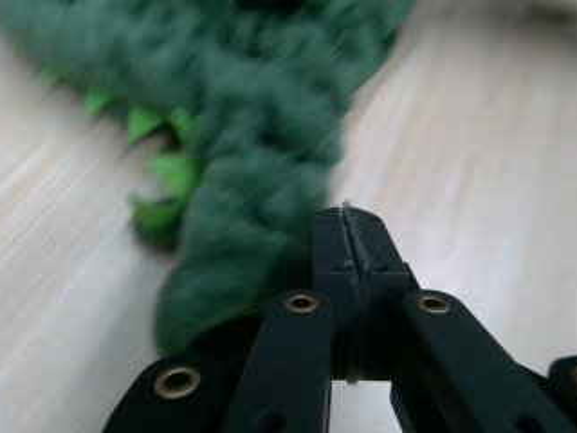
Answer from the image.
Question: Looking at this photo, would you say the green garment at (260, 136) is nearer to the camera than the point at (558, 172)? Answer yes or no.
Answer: yes

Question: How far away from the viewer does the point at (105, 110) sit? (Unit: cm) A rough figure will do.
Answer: around 17 centimeters

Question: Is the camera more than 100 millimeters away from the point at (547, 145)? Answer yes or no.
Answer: yes

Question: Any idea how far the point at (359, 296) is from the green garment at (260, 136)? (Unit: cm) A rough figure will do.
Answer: around 8 centimeters

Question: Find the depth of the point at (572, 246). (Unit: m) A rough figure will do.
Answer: around 0.17 meters

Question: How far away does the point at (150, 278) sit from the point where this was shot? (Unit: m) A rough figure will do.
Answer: around 0.14 meters

